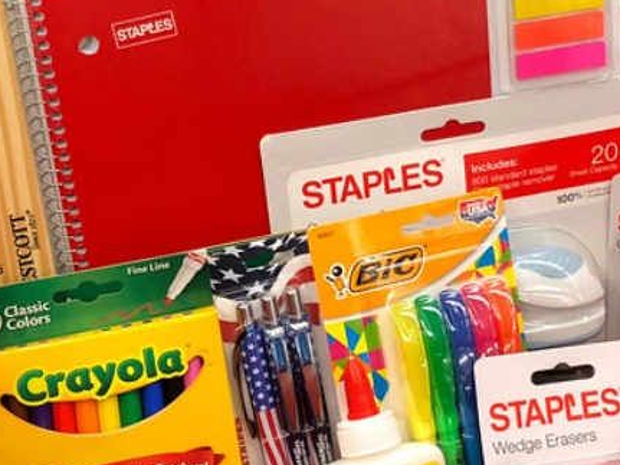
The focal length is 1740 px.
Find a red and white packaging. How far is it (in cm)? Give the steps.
Pixel: (476, 156)
Edge pixels: (262, 150), (607, 202)
Size in the image = sqrt((607 - 262)^2 + (202 - 150)^2) = 349 px
Real size ≈ 16.7 cm
Distance = focal length * real size / size in the image = 1740 * 16.7 / 349 = 83.3 cm
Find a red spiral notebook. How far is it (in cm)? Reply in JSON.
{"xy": [236, 77], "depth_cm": 80.8}
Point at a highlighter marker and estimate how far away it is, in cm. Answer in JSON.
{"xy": [463, 380], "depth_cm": 79.5}
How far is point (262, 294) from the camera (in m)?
0.806
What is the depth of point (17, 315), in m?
0.783
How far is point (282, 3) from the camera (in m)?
0.794
